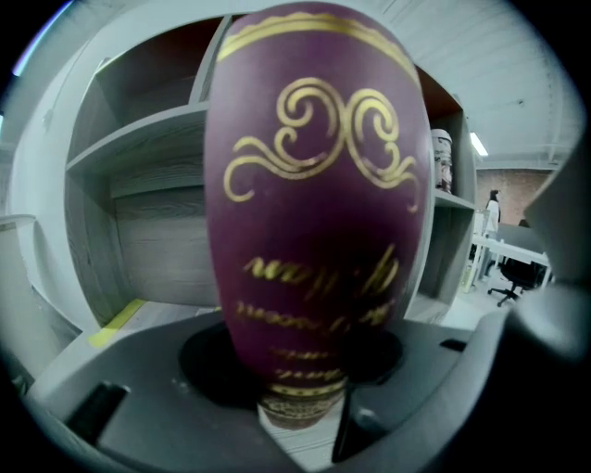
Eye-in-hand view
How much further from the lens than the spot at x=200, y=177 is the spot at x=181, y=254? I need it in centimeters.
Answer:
3.3 centimeters
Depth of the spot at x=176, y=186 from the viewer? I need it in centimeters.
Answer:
19.7 centimeters
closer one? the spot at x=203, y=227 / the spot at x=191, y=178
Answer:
the spot at x=191, y=178
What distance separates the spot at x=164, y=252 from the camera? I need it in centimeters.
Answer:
22.4 centimeters
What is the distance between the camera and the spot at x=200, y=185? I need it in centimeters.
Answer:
20.7 centimeters
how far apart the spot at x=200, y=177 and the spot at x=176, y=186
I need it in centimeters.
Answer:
5.2 centimeters
